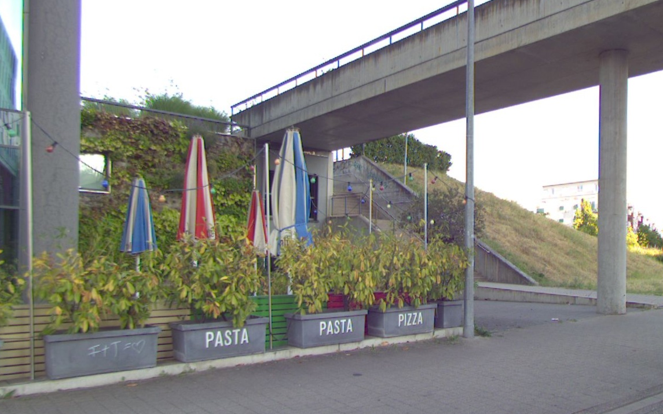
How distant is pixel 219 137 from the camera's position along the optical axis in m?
21.8

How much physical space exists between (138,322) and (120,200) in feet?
46.3

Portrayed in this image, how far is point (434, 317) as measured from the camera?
8950 mm

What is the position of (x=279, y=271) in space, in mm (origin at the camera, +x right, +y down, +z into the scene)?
(-633, 788, 7433)

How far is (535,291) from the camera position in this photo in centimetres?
1523

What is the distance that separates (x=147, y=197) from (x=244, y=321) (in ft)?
35.6

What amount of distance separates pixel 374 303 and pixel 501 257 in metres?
13.2

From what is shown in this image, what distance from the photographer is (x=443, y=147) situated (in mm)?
31245

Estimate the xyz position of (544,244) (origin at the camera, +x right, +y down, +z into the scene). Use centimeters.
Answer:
(923, 154, 2385)

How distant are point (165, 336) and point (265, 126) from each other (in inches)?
617

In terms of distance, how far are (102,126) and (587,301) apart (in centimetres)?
1555

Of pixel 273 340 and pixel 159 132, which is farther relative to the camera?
pixel 159 132

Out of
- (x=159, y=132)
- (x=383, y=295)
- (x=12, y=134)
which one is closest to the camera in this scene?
(x=12, y=134)

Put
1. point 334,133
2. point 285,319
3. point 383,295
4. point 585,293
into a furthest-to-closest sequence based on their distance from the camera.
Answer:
point 334,133 → point 585,293 → point 383,295 → point 285,319

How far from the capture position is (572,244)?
2535 cm

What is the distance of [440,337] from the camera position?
331 inches

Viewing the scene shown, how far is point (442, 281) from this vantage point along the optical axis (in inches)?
373

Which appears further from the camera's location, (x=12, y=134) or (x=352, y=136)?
(x=352, y=136)

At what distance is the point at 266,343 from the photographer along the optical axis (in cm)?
753

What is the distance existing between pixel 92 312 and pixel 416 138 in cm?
2537

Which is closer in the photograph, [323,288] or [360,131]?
[323,288]

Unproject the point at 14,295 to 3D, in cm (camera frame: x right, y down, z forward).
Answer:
(-292, 81, 580)

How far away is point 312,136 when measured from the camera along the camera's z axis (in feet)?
72.9
